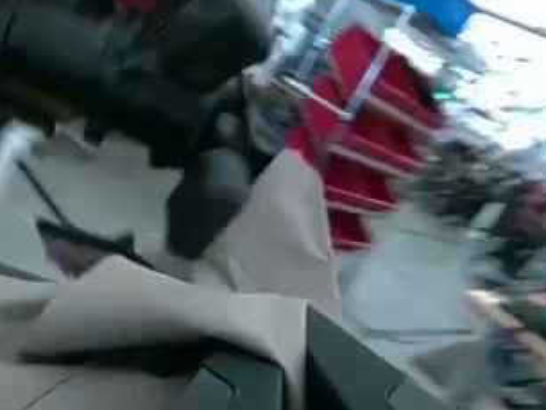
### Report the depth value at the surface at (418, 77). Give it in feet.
approximately 12.2 ft

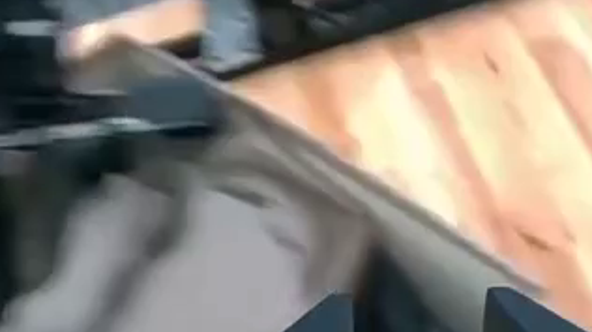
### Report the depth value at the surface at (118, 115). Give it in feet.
approximately 0.9 ft

